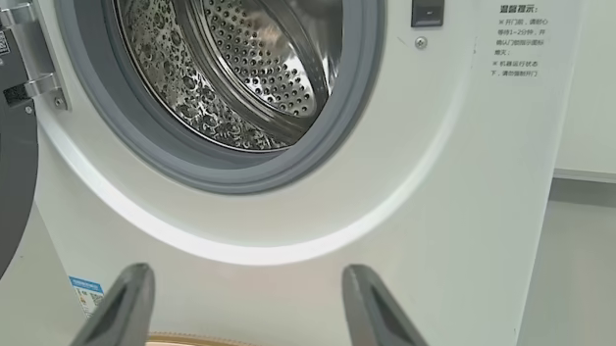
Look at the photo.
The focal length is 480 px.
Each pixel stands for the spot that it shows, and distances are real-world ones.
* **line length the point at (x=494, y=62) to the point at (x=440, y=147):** 6.5 cm.
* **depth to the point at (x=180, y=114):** 47.0 cm.
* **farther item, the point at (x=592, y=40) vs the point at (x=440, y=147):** The point at (x=592, y=40).
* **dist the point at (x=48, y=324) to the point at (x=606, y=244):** 88.2 cm.
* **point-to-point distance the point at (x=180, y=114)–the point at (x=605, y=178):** 74.4 cm.
